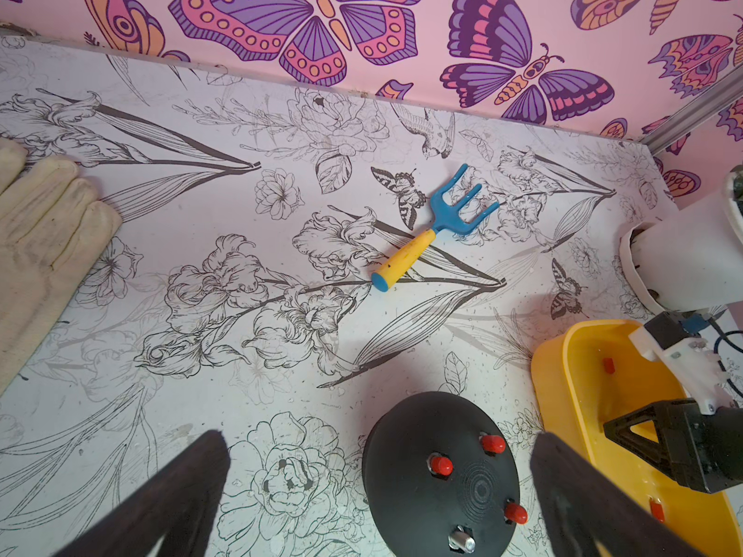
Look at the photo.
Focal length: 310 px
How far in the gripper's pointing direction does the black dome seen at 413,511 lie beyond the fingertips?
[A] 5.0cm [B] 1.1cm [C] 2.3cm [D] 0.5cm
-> A
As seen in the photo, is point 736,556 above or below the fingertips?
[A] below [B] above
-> A
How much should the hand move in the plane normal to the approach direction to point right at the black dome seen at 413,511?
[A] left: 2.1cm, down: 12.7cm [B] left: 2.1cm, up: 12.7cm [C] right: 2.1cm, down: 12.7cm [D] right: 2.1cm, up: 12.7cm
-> C
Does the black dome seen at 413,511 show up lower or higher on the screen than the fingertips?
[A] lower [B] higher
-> A
